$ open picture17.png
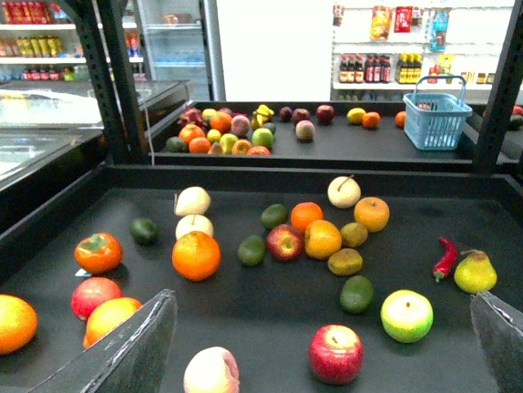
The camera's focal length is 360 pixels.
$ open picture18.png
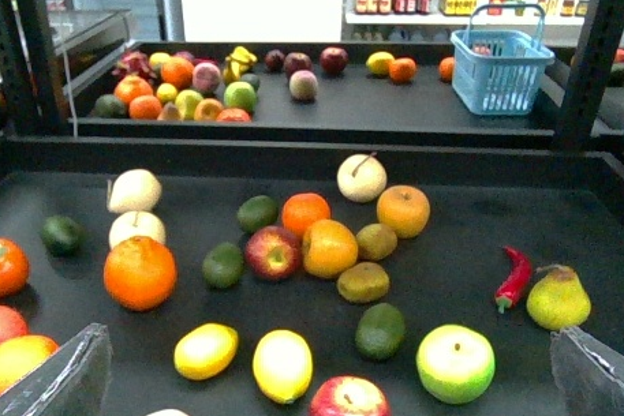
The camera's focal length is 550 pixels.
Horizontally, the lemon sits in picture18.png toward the left.
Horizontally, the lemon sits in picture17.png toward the right.
